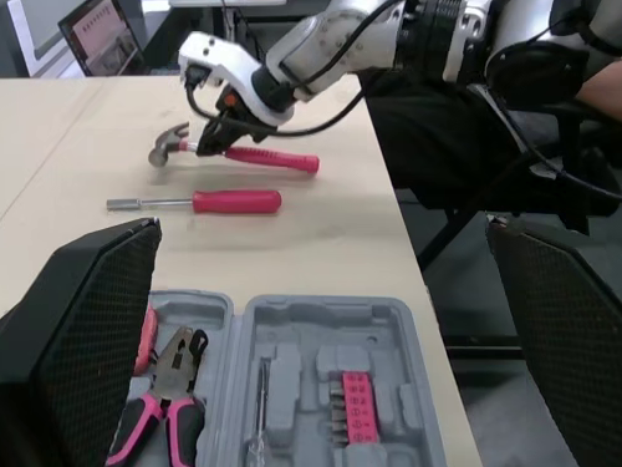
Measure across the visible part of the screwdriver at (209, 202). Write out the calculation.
Actual size ≈ 17.2 cm
Endpoints: (107, 202), (280, 202)
Apparent size = 280 - 107 = 173 px
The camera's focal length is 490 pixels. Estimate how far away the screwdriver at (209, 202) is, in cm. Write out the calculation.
Distance from the camera = focal length * actual size / apparent size = 490 * 17.2 / 173 = 48.7 cm
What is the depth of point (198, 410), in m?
0.288
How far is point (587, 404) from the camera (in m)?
0.070
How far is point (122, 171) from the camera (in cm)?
54.6
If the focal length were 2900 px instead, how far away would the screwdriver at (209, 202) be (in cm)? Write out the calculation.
Distance from the camera = focal length * actual size / apparent size = 2900 * 17.2 / 173 = 288.3 cm
